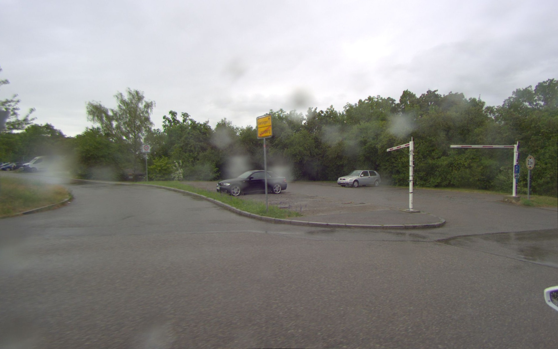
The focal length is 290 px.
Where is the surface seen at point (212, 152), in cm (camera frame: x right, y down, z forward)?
(-863, -292, 3608)

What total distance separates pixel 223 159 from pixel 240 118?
28.1 m

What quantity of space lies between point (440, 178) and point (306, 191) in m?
12.2

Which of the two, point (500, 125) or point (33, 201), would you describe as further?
point (500, 125)

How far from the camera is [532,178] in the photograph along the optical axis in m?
17.8

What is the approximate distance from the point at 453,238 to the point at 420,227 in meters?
1.00

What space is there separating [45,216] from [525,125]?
27.0 m

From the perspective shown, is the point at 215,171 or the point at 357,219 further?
the point at 215,171

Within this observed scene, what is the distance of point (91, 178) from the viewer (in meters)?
32.8

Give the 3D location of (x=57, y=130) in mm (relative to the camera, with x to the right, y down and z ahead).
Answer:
(-55223, -11035, 70690)

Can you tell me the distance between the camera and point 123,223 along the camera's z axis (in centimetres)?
709

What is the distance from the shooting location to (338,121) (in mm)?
35497

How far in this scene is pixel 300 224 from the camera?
7.82 meters

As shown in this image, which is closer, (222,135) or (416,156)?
(416,156)

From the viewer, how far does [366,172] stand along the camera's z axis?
80.6ft

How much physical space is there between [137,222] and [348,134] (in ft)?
80.0

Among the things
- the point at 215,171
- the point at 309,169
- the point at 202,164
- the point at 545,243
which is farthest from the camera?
the point at 309,169

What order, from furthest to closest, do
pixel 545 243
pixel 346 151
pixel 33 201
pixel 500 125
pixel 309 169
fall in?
pixel 309 169 > pixel 346 151 > pixel 500 125 > pixel 33 201 > pixel 545 243

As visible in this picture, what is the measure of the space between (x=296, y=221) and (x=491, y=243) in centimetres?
450

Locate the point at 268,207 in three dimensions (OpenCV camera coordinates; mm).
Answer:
(-420, 964, 9329)

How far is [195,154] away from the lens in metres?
37.7

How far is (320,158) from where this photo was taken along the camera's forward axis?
3394cm

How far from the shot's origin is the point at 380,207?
10.9m
